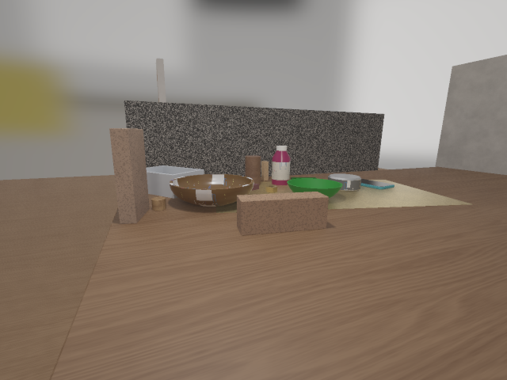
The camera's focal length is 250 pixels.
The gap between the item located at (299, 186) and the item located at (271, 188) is 0.040 metres.
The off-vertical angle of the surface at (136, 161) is 0 deg.
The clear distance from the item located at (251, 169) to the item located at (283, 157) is 0.035 metres.
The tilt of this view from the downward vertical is 77 deg.
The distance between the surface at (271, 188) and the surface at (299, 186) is 0.070 metres.
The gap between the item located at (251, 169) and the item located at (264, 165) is 0.047 metres.
